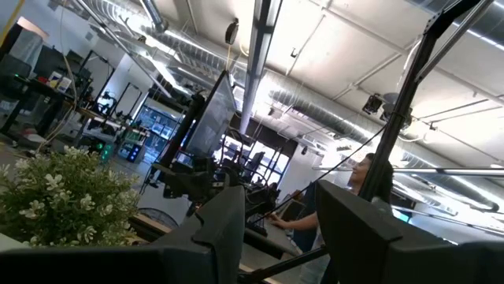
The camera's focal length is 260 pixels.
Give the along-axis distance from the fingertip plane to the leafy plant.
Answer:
0.162 m
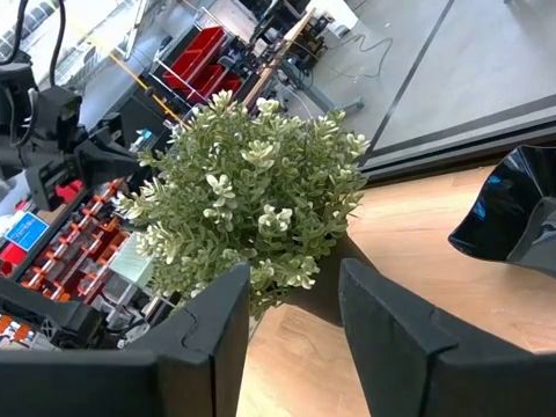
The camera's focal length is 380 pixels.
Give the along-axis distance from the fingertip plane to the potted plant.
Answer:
0.139 m
